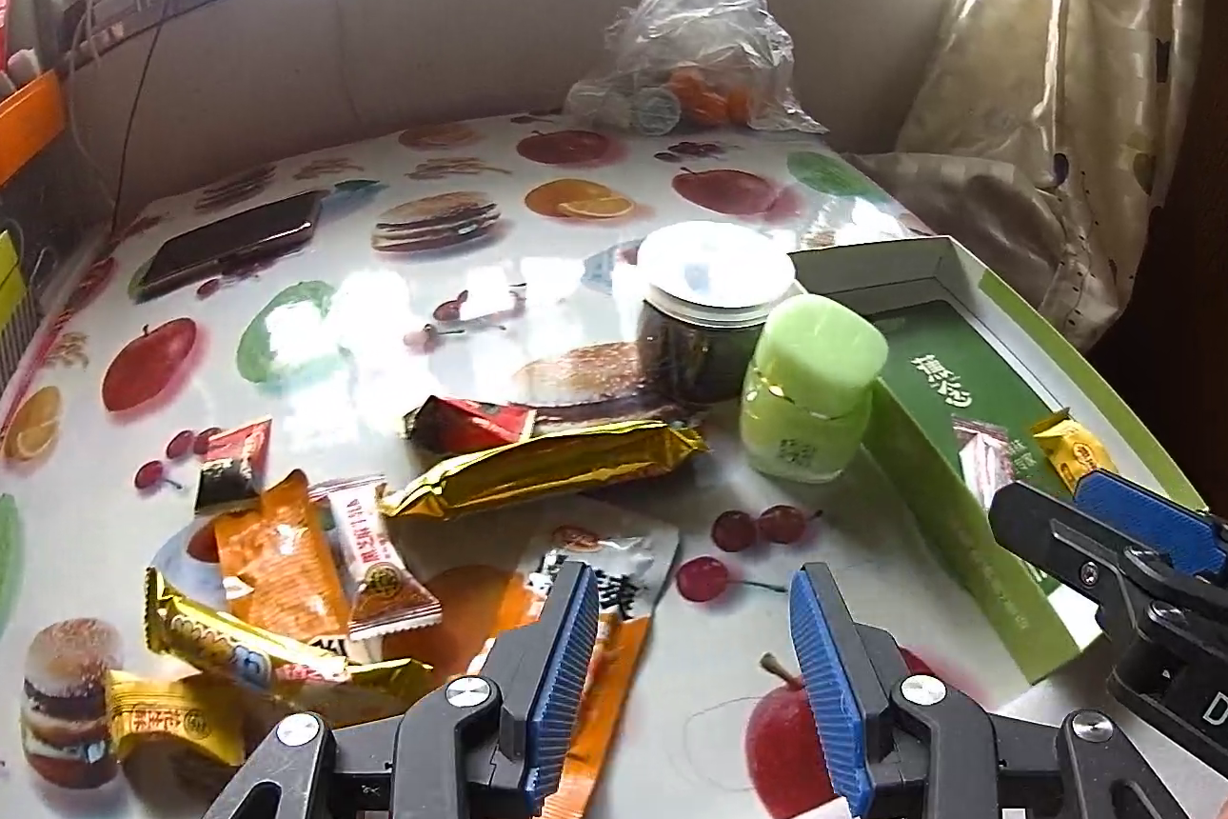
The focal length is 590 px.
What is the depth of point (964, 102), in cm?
64.0
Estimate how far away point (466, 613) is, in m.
0.20
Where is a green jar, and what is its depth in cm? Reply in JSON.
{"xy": [812, 391], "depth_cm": 21.2}
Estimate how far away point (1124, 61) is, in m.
0.44
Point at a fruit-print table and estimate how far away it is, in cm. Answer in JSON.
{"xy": [340, 325], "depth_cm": 28.8}
